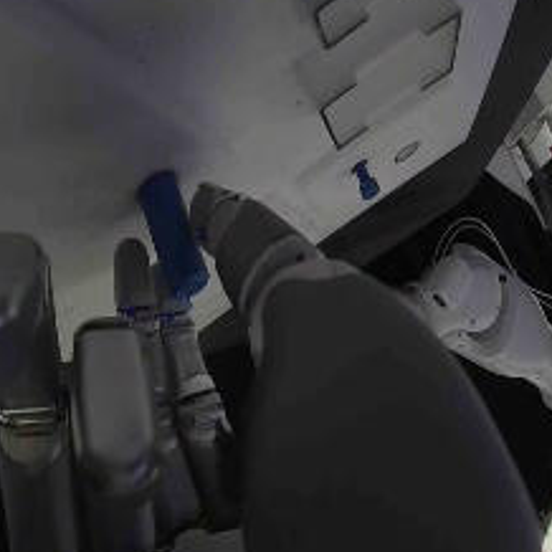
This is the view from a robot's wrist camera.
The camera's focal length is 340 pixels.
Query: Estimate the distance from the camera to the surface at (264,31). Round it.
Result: roughly 11 cm
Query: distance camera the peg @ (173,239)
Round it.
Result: roughly 12 cm
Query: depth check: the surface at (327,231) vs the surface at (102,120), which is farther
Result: the surface at (327,231)
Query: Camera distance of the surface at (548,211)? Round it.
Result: roughly 139 cm
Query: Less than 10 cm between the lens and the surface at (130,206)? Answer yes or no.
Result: no
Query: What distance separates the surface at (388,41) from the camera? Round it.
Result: roughly 12 cm
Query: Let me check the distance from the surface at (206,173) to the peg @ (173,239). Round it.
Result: roughly 3 cm
